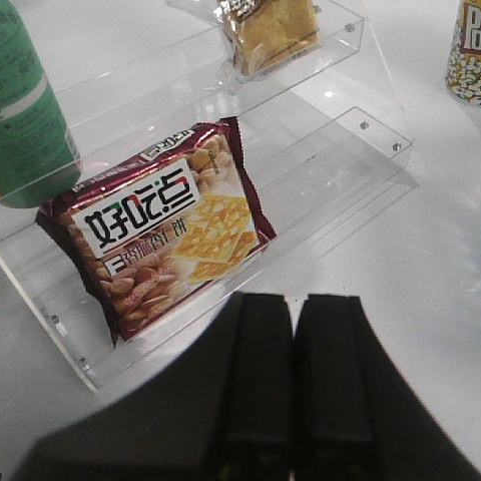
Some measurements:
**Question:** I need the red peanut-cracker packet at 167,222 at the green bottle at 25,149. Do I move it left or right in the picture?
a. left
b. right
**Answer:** a. left

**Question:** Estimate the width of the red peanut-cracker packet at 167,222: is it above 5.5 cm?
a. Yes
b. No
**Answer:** a. Yes

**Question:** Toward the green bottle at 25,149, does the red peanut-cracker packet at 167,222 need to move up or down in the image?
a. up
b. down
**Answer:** a. up

